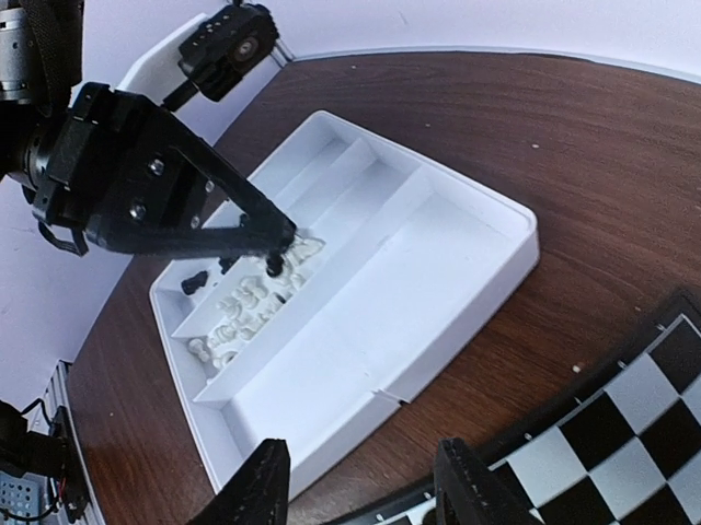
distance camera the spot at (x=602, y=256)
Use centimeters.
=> The depth is 21 centimeters.
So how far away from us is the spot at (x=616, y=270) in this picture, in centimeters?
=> 20 centimeters or so.
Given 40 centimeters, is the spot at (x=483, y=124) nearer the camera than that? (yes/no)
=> Yes.
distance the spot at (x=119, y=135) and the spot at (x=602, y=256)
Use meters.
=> My estimate is 0.27 meters.
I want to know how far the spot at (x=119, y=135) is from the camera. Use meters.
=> 0.13 meters or so.
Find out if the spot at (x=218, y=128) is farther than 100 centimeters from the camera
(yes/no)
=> No.
